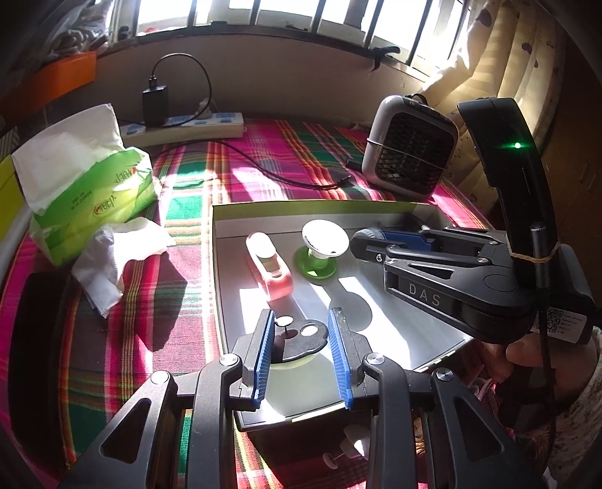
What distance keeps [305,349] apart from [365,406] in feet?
0.165

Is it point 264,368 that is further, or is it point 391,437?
point 264,368

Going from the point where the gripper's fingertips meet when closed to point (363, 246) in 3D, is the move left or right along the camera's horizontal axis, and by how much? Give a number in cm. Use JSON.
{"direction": "right", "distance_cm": 4.9}

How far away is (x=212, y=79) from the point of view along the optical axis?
36.7cm

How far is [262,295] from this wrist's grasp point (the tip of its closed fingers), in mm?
39

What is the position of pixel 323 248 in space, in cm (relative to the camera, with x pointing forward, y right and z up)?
(15.6, 1.5, 0.5)

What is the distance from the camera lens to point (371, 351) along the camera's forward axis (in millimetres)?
83

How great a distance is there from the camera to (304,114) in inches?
19.18

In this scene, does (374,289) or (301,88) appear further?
(301,88)

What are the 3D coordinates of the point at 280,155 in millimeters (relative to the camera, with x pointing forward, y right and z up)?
(311, -29, 144)

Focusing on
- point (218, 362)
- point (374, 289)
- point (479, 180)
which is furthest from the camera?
point (479, 180)

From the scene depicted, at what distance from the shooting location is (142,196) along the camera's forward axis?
176mm

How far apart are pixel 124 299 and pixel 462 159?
2.903 ft

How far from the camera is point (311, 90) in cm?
44.3

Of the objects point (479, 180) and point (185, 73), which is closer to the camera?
point (185, 73)

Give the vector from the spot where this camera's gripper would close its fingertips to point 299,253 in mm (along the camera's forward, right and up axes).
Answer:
(56, -1, 36)

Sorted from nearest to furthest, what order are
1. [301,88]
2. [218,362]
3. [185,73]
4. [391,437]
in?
[391,437], [218,362], [185,73], [301,88]

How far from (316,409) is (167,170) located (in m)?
0.292

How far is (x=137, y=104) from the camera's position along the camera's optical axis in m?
0.336

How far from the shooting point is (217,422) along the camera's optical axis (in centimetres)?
4.7

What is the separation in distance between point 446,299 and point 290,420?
85mm

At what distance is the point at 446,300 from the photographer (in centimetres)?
8.7

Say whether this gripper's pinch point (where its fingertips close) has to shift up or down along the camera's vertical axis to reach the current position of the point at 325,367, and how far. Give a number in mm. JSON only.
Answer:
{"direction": "down", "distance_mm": 35}

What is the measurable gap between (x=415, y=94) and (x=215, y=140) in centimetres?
31.4

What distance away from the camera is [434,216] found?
237 millimetres

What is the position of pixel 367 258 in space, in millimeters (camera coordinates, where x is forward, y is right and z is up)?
(168, 50, -2)

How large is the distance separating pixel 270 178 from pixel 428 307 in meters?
0.222
